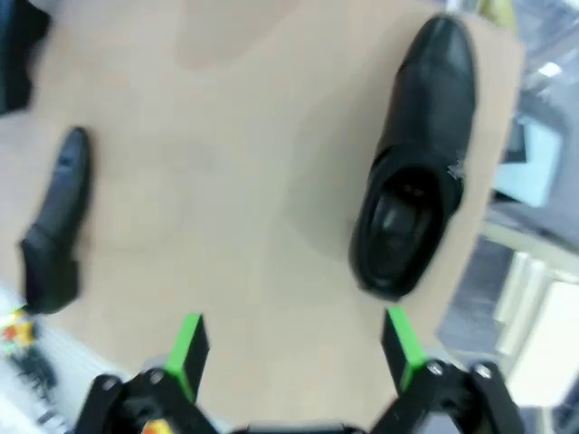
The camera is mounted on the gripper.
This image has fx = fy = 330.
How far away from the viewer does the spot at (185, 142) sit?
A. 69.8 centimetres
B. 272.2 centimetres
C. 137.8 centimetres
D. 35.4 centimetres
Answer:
D.
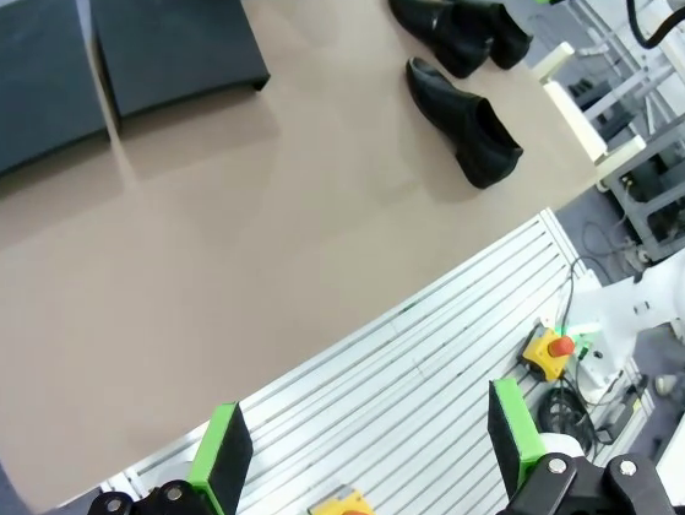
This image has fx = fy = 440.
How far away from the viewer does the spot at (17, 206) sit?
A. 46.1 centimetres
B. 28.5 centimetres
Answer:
A.
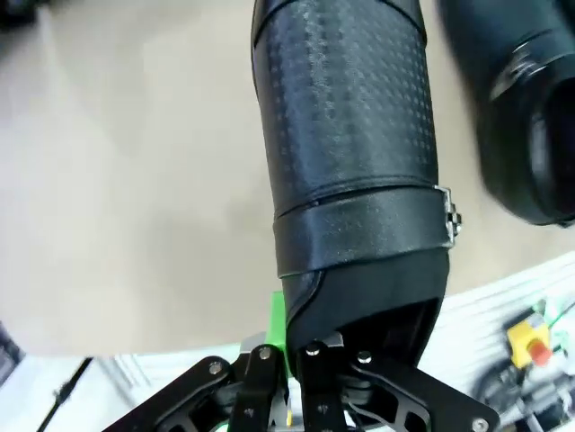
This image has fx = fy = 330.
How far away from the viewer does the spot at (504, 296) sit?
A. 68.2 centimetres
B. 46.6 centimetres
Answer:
B.
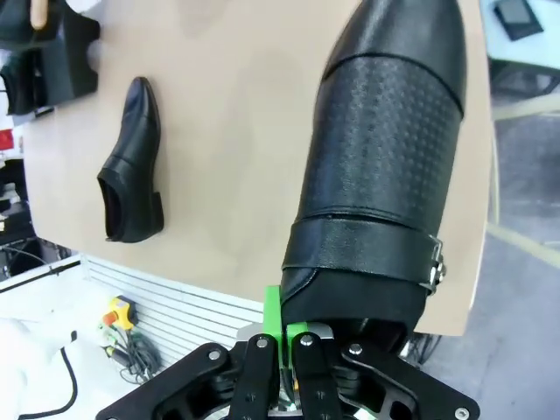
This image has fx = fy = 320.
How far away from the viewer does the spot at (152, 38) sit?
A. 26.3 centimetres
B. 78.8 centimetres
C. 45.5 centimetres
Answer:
C.
